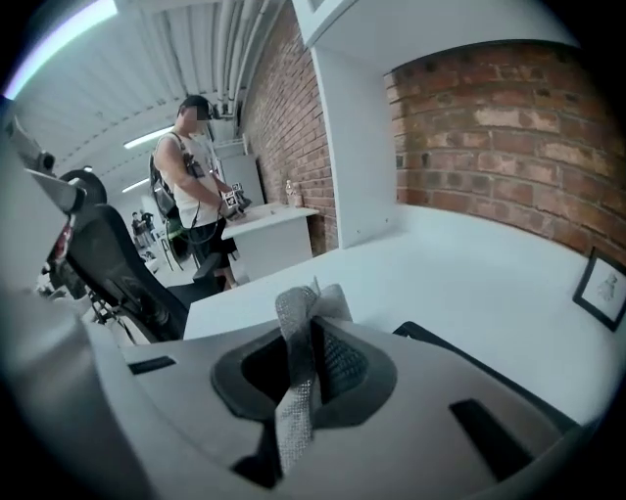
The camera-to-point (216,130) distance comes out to 2.266 meters.
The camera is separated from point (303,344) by 0.090 meters.
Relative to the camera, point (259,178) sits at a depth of 2.224 meters.
